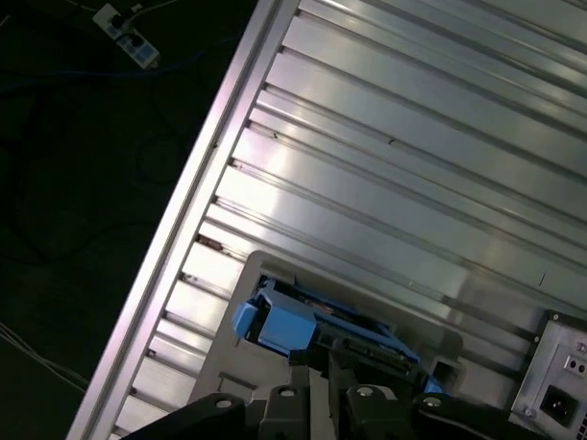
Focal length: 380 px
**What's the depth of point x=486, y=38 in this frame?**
Approximately 36.9 cm.

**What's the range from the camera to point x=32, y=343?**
Approximately 119.9 cm.

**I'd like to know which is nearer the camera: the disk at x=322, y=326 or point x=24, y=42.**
The disk at x=322, y=326.

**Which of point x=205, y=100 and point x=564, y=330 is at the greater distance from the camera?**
Point x=205, y=100.

